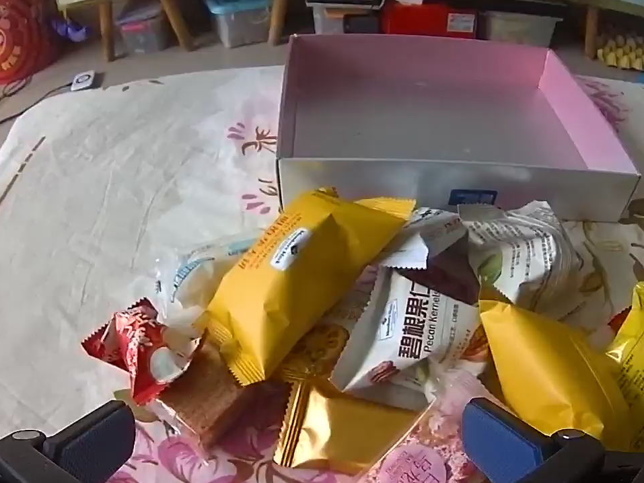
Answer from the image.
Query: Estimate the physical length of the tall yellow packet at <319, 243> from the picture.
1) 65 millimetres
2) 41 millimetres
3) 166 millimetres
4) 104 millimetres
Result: 4
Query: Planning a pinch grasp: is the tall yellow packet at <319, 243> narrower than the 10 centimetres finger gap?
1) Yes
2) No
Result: 1
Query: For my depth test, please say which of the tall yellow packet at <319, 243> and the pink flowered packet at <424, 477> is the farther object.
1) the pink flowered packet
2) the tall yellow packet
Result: 2
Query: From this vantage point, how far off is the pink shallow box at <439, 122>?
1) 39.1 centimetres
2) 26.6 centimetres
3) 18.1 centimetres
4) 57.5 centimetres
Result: 1
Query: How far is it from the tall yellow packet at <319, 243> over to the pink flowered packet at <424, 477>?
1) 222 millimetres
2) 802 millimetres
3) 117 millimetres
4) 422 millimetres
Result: 3
